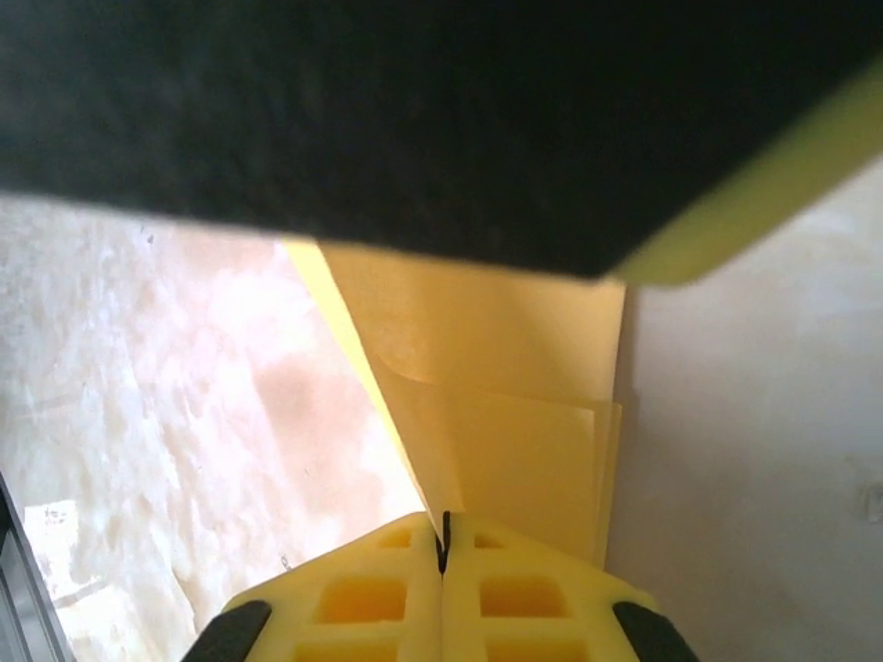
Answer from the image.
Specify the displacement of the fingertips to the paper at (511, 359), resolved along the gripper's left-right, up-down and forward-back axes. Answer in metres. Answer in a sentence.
Move the gripper 0.013m to the right, 0.024m up and 0.022m forward.

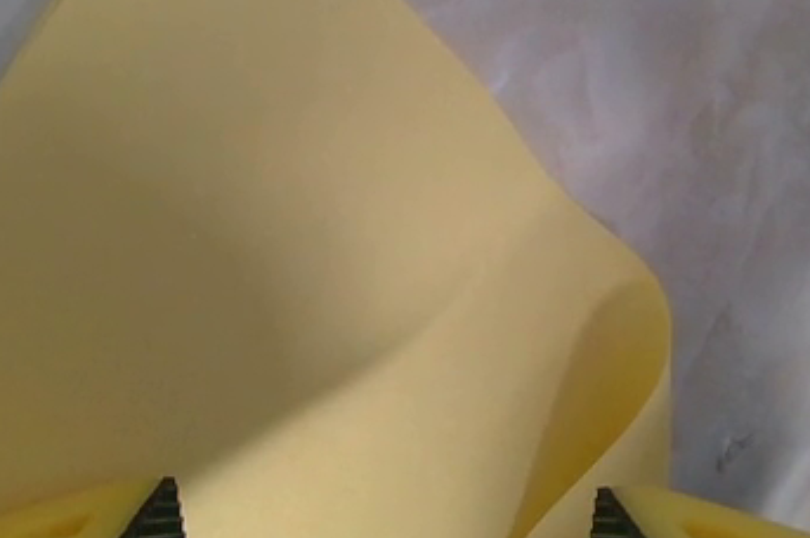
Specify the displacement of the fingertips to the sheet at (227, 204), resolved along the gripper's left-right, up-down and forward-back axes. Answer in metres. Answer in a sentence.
Move the gripper 0.017m to the left, 0.027m up and 0.019m forward.

